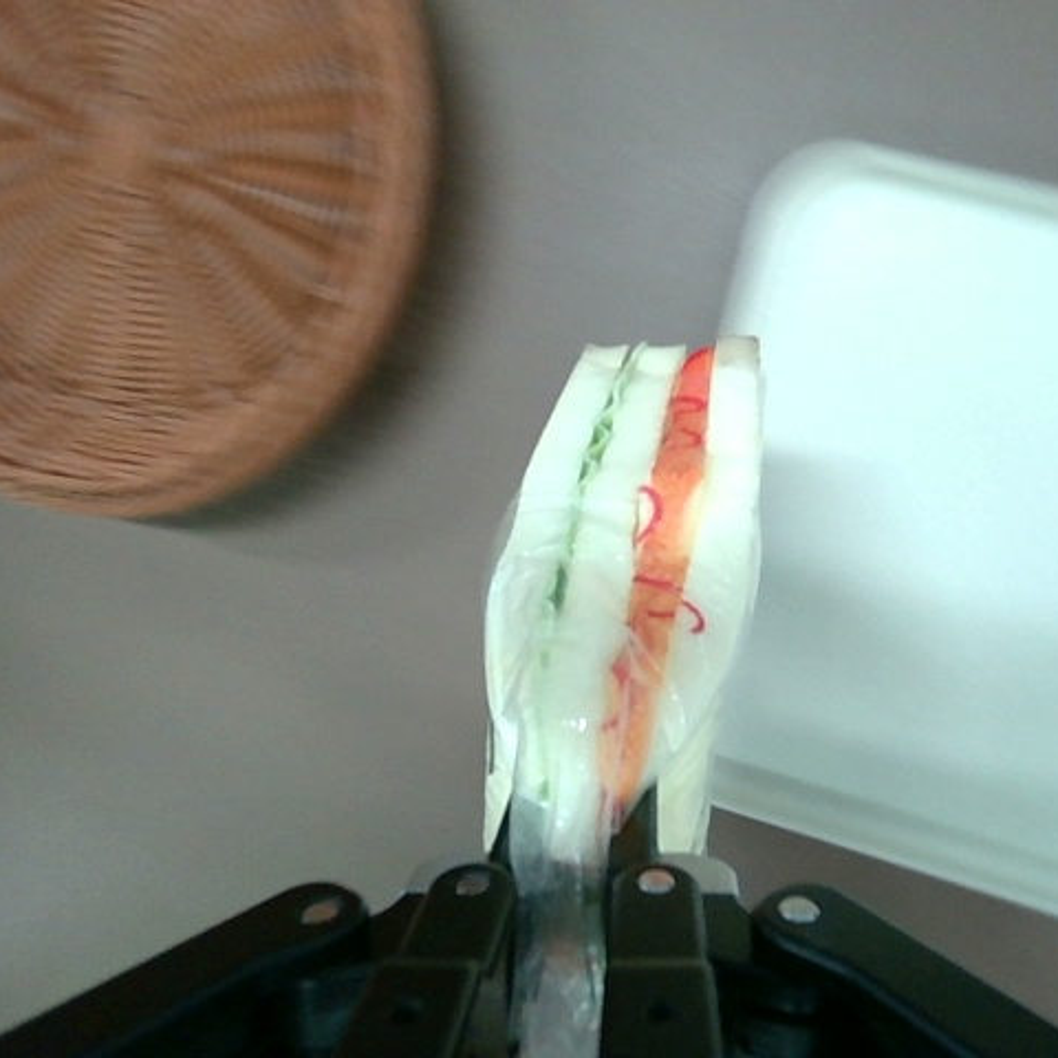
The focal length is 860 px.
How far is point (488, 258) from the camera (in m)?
0.346
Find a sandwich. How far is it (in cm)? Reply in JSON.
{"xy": [631, 598], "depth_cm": 13.9}
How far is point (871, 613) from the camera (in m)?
0.343
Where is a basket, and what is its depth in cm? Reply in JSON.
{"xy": [166, 245], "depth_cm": 35.6}
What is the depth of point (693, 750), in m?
0.141
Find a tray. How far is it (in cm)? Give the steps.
Position in the image: (1045, 554)
Opposite edges: (1033, 906), (1044, 188)
Apparent size = √((1044 − 1033)² + (906 − 188)²) = 718 px
Physical size ≈ 28.3 cm
Distance = focal length × physical size ÷ apparent size = 860 × 28.3 ÷ 718 = 33.9 cm
